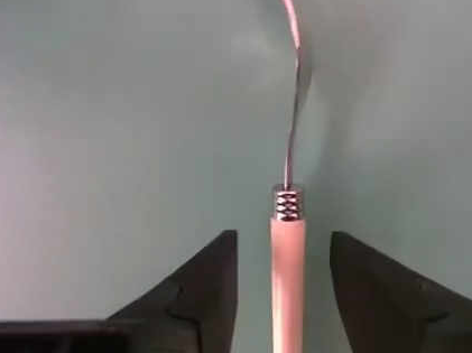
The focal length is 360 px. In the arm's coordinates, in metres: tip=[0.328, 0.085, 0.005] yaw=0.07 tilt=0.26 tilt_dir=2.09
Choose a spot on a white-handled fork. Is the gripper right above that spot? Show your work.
White-handled fork: pixel (285, 270)
Going straight down, the gripper lands at: (285, 245)
Offset right in the picture ≈ 0.000 m
Offset up in the picture ≈ -0.004 m
Picture right, in the arm's axes = (cos(yaw), sin(yaw)) = (cos(0.07), sin(0.07)) = (0.998, 0.070)
Picture up, in the arm's axes = (-sin(yaw), cos(yaw)) = (-0.070, 0.998)
Move = offset right · picture right + offset up · picture up = 0.000 · (0.998, 0.070) + (-0.004) · (-0.070, 0.998) = (0.000, -0.004) m
New position = tip + move = (0.328, 0.085) + (0.000, -0.004) = (0.328, 0.081) m
Distance to move = √(0.000² + (-0.004)²) = 0.004 m
Lined up (within 0.02 m)? 0.004 < 0.02, so yes
